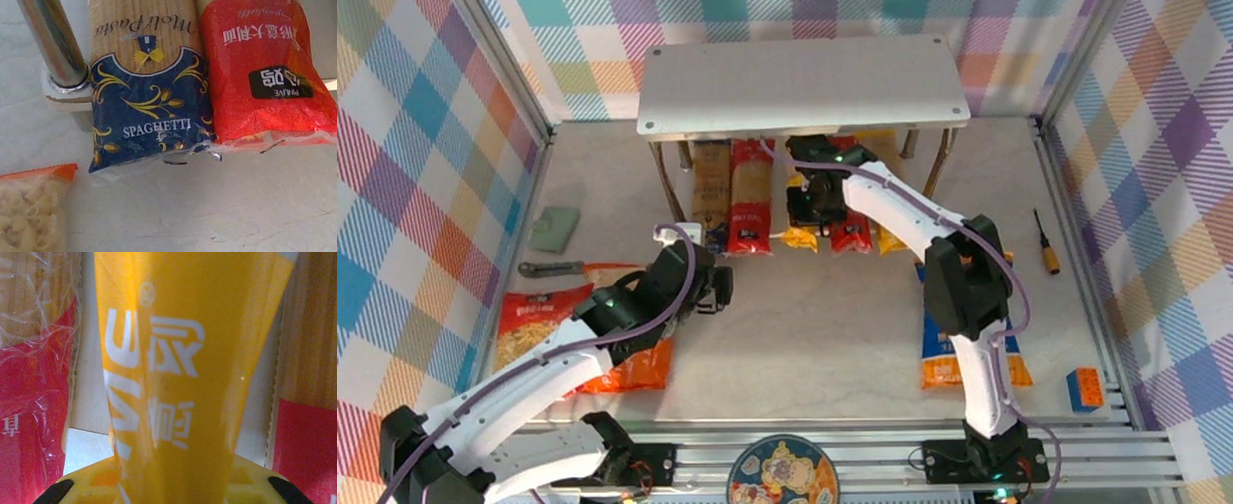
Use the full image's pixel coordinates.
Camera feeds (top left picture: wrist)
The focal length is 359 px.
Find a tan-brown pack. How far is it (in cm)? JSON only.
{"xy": [147, 94], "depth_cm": 21.2}
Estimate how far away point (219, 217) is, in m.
0.285
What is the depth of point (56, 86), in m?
0.242
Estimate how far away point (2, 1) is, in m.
0.351
